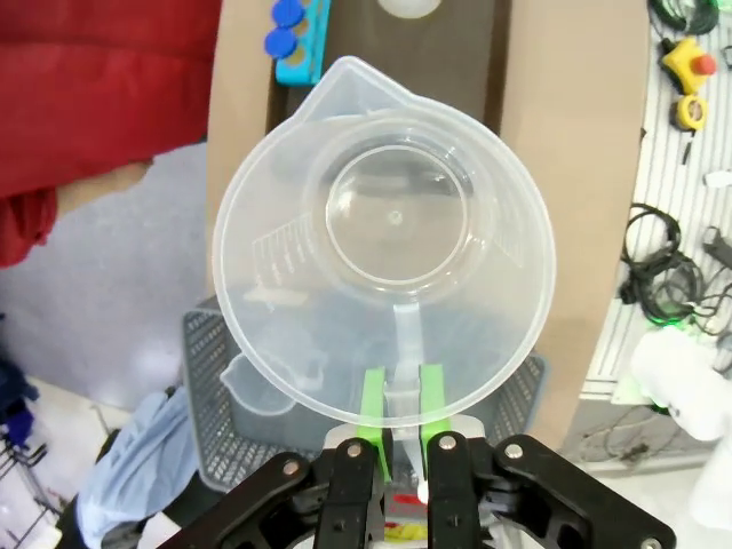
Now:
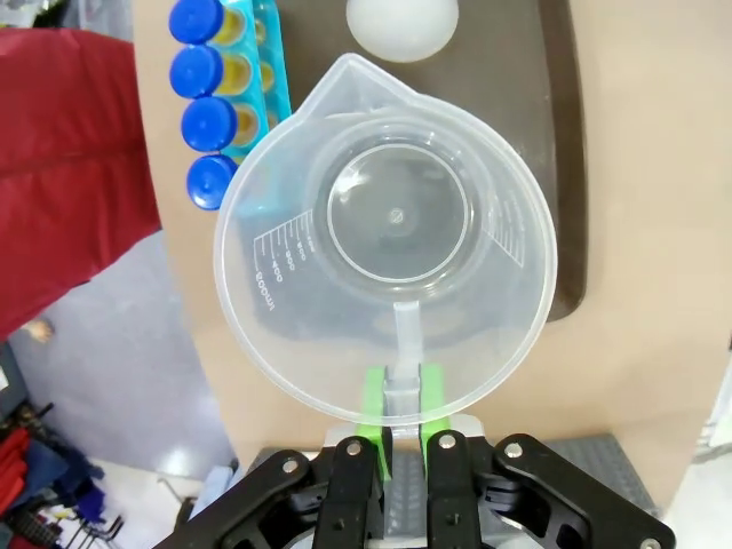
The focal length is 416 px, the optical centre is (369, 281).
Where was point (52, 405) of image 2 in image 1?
[3, 316]
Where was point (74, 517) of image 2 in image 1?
[1, 437]
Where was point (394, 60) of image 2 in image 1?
[399, 15]
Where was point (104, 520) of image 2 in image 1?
[29, 446]
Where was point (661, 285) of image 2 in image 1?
[559, 198]
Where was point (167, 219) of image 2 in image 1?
[218, 85]
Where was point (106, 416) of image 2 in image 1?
[55, 333]
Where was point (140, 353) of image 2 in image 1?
[103, 272]
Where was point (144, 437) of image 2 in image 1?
[87, 359]
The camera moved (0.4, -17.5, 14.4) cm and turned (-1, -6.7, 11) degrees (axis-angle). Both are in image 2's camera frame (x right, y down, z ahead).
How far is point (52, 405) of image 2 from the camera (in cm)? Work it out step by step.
Match in image 1: (3, 316)
Lens distortion: too large to triangulate
Depth ≈ 189.6 cm
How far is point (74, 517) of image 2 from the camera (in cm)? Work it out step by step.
Match in image 1: (1, 437)
Lens distortion: too large to triangulate
Depth ≈ 209.7 cm
